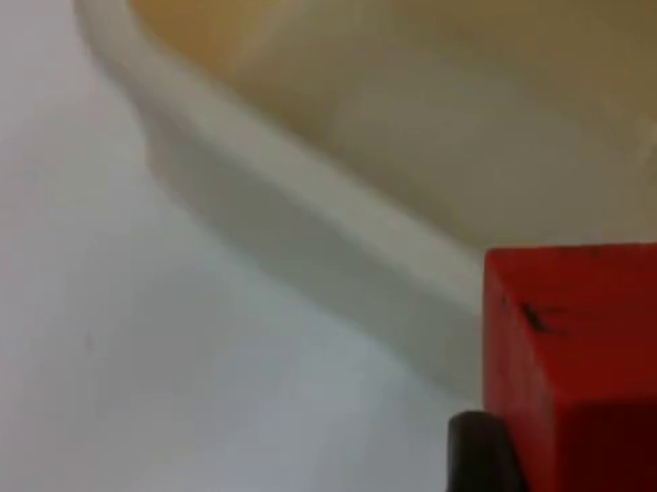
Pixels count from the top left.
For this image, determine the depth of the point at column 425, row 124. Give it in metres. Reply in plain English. 0.511 m or so.
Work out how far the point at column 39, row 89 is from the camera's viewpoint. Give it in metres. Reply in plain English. 0.517 m from the camera.
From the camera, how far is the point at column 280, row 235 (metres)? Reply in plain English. It's about 0.407 m away.
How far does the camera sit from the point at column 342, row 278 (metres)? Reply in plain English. It's about 0.422 m away.
